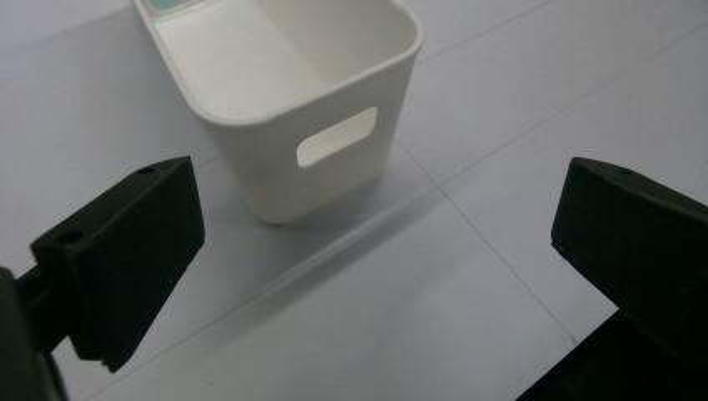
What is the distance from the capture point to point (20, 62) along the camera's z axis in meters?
0.266

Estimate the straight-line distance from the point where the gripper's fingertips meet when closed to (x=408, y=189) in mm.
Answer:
115

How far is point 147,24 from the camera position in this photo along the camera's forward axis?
0.146 m

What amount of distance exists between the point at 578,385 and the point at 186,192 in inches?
7.50

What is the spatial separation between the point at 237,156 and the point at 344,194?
3.47 inches

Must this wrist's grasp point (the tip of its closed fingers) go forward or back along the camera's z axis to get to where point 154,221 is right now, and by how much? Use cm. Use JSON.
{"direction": "back", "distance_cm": 3.5}

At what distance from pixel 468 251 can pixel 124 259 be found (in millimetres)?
173

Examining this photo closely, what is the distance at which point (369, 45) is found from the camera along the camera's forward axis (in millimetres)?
184

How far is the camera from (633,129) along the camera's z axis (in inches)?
9.64

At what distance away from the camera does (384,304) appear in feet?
0.610

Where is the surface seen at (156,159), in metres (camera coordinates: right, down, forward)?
(-0.125, -0.026, 0.227)

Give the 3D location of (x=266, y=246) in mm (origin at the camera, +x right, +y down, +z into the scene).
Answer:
(-49, 25, 200)

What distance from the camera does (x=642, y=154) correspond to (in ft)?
0.770

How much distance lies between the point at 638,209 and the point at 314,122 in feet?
0.335

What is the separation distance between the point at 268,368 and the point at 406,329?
69 mm

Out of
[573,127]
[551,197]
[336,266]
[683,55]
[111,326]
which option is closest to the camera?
[111,326]

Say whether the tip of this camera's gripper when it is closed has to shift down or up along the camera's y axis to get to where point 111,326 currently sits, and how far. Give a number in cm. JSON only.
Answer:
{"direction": "down", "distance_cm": 2.6}

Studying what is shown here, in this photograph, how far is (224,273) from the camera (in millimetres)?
192

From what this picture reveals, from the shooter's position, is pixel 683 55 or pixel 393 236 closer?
pixel 393 236

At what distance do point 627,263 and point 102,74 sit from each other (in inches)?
12.71

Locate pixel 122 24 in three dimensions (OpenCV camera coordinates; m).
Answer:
(-0.187, -0.143, 0.291)

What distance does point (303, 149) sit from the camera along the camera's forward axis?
0.750 feet

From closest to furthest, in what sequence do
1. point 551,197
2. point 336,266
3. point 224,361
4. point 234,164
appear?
point 234,164 < point 224,361 < point 336,266 < point 551,197

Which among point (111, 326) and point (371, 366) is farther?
point (371, 366)

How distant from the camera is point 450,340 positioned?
0.178m

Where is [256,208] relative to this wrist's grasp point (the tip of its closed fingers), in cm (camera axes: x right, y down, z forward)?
(-5.5, 0.8, 7.9)

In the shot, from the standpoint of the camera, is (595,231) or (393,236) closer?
(595,231)
